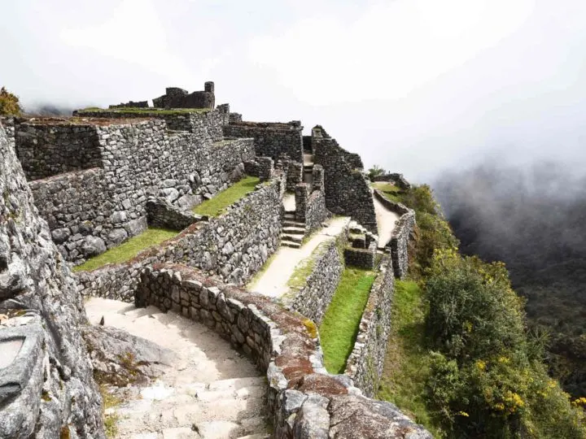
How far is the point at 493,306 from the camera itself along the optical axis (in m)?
17.5

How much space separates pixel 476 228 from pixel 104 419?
48462 millimetres

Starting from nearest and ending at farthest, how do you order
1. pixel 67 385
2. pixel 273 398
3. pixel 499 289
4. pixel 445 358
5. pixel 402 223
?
pixel 67 385 < pixel 273 398 < pixel 445 358 < pixel 499 289 < pixel 402 223

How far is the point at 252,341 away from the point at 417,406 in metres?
10.0

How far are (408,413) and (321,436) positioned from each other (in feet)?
38.1

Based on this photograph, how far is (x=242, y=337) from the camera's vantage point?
6.71 meters

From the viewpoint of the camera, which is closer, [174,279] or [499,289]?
[174,279]

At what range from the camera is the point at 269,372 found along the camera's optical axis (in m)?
4.90

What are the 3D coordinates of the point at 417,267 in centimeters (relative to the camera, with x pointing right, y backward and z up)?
(806, -2778, -314)

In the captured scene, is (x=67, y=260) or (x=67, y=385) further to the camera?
(x=67, y=260)

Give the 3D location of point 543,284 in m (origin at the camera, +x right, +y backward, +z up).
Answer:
(21.44, -36.66, -5.54)

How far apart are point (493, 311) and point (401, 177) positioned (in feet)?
90.7

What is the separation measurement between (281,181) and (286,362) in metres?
15.4

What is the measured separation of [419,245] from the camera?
29.2 meters

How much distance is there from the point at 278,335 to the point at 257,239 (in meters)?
10.2

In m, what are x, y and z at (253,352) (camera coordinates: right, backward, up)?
(-0.60, -6.48, -2.02)

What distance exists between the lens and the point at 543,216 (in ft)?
148

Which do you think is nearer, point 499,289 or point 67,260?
point 67,260

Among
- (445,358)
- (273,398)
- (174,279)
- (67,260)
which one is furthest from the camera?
(445,358)

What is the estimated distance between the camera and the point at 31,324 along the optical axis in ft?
10.5

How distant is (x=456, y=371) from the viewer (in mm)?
15445

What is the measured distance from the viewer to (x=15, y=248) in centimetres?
364

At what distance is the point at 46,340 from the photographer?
3.49 metres
